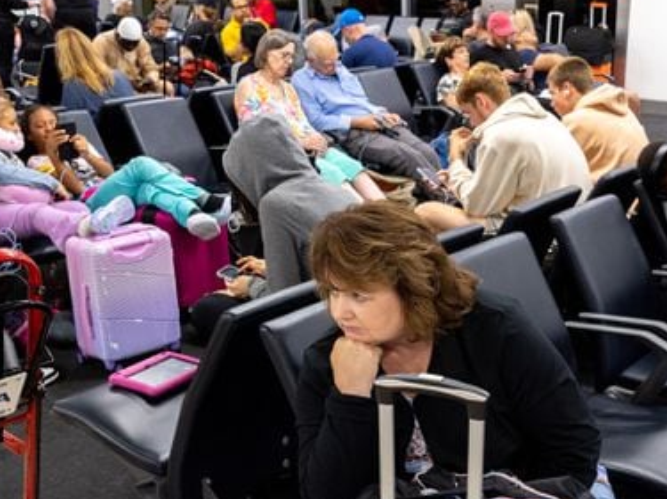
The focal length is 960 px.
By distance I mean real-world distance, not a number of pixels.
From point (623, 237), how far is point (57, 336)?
8.20ft

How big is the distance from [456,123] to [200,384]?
442cm

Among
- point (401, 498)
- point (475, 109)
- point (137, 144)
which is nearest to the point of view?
point (401, 498)

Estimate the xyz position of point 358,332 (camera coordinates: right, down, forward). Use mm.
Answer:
(43, 142, 1612)

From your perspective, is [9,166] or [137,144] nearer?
[9,166]

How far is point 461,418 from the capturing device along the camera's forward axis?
1651 mm

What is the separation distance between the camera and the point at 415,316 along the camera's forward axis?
1616mm

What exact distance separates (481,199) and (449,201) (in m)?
1.33

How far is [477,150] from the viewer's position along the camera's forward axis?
3482mm

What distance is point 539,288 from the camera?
8.20 ft

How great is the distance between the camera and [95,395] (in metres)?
2.59

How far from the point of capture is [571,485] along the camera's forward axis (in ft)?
5.10

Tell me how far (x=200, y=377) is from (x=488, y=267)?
0.79 metres

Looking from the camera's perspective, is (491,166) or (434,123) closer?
(491,166)

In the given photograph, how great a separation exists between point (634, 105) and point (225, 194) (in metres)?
2.16

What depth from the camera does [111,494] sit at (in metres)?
2.96

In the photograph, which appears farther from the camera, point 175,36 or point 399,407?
point 175,36

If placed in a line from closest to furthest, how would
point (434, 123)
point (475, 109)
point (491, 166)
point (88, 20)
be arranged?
1. point (491, 166)
2. point (475, 109)
3. point (434, 123)
4. point (88, 20)

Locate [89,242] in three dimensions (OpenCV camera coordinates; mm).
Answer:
(-923, -21, 3775)

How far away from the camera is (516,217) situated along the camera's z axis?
2.82 metres

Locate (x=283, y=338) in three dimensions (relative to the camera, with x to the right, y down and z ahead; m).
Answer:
(-0.10, 0.18, 1.94)

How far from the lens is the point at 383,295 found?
1.60m

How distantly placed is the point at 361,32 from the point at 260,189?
14.8 ft
